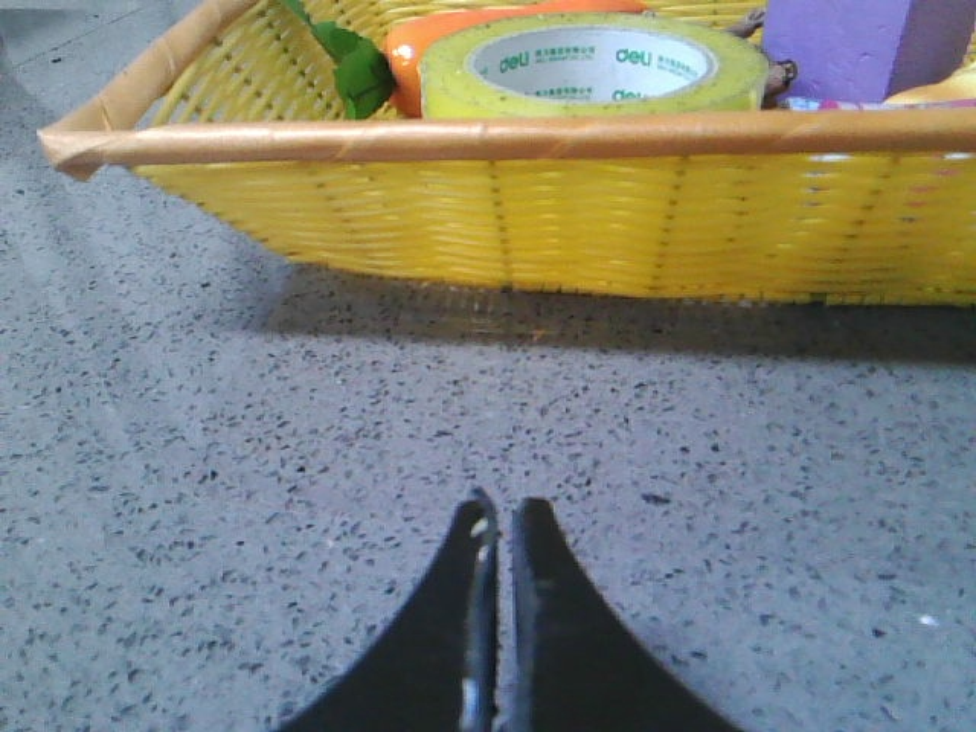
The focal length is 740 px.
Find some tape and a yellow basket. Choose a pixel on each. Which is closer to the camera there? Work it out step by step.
Tape: at (571, 64), depth ≈ 28.4 cm
Yellow basket: at (784, 206), depth ≈ 18.2 cm
Depths: 18.2 < 28.4
Closer to the camera: yellow basket
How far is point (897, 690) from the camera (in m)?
0.14
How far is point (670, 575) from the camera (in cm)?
15.7
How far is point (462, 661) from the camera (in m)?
0.07
